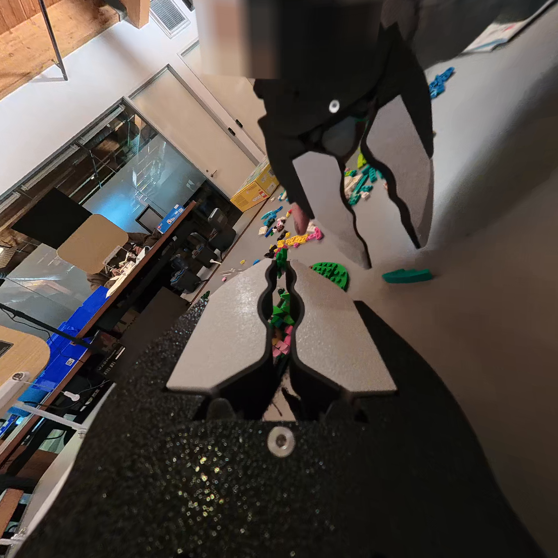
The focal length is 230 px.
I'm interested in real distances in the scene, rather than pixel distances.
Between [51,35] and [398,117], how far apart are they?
4086 millimetres

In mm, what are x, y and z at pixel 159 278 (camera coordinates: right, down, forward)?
(-858, -1, 1687)

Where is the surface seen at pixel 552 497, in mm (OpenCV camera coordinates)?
(92, 73, 78)

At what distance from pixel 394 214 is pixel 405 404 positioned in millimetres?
209

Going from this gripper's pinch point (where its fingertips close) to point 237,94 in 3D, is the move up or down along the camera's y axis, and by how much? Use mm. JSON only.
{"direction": "up", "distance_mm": 3406}

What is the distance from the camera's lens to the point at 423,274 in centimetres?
15.7

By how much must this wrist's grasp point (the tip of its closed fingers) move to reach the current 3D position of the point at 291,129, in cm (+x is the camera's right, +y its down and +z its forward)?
(0.8, -8.3, 0.1)

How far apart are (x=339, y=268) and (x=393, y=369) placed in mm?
169

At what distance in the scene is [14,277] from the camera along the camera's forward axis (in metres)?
2.849

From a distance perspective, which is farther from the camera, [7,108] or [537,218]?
[7,108]

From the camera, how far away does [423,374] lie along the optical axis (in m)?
0.068

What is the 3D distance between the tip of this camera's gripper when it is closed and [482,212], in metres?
0.147

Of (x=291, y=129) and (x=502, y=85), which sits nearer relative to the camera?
(x=291, y=129)

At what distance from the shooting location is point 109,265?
1.579m

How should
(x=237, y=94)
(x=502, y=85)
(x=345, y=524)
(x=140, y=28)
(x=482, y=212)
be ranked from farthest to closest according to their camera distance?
(x=237, y=94)
(x=140, y=28)
(x=502, y=85)
(x=482, y=212)
(x=345, y=524)

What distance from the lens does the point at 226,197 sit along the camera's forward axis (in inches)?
163.07

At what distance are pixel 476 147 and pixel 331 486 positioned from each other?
27.7 cm

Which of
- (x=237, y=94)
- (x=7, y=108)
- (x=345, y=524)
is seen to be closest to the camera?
(x=345, y=524)

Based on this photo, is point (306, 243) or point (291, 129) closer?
point (291, 129)

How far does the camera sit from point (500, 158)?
0.592ft

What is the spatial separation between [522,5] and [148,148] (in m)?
4.483

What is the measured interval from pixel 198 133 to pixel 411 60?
186.46 inches

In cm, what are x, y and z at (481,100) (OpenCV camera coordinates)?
(20.8, -18.3, 24.1)

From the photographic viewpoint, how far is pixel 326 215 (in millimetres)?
160

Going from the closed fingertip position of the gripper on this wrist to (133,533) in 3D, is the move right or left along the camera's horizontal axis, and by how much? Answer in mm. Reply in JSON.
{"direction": "left", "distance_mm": 24}

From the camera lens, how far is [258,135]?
4.528 m

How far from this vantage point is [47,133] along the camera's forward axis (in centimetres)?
292.6
